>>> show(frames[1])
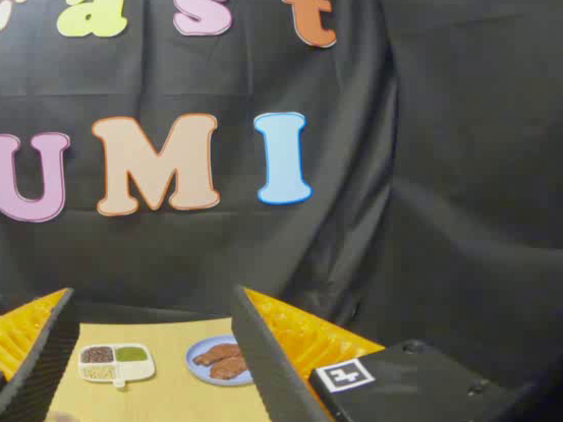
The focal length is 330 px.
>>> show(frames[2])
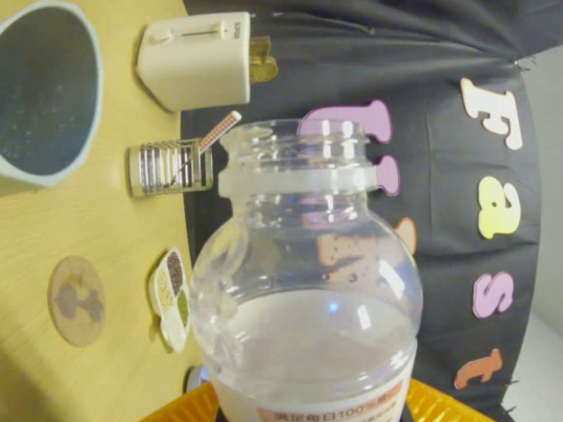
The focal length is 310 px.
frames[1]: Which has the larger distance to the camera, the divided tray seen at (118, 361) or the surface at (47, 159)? surface at (47, 159)
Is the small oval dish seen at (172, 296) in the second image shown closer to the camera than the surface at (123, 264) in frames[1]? yes
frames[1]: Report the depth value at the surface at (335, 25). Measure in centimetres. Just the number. 102.7
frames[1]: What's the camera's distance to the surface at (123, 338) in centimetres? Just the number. 67.7
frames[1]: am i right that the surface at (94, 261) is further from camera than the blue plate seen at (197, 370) yes
